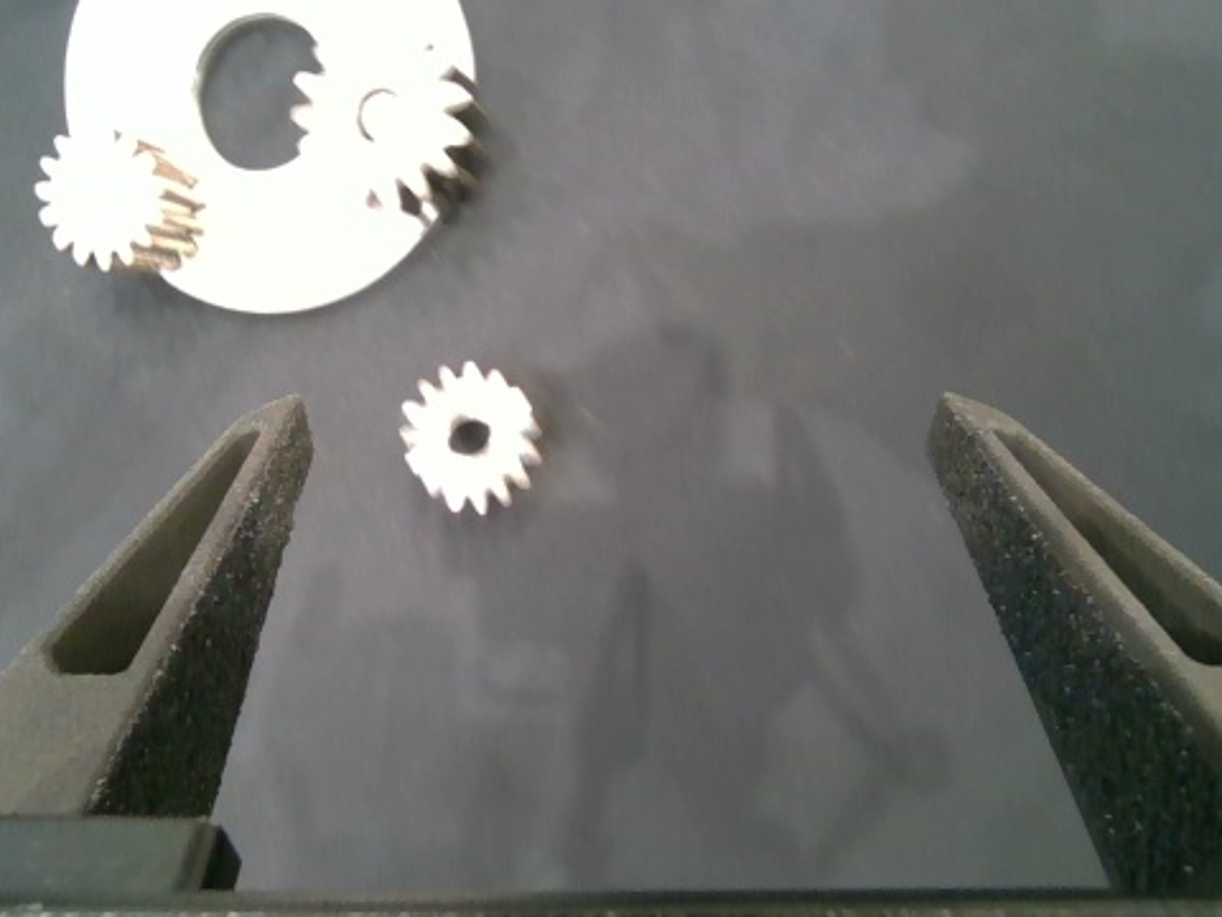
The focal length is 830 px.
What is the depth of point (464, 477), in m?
0.256
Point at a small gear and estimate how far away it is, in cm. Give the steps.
Position in the image: (472, 429)
Opposite edges: (447, 368), (489, 494)
Size in the image = sqrt((489 - 447)^2 + (494 - 368)^2) = 133 px
True size ≈ 4.1 cm
Distance from the camera = focal length * true size / size in the image = 830 * 4.1 / 133 = 25.6 cm
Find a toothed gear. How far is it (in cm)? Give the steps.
Position in the image: (388, 110)
Opposite edges: (380, 60), (391, 210)
Size in the image = sqrt((391 - 380)^2 + (210 - 60)^2) = 150 px
True size ≈ 4.2 cm
Distance from the camera = focal length * true size / size in the image = 830 * 4.2 / 150 = 23.2 cm
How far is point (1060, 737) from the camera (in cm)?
9.2
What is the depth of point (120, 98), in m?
0.277
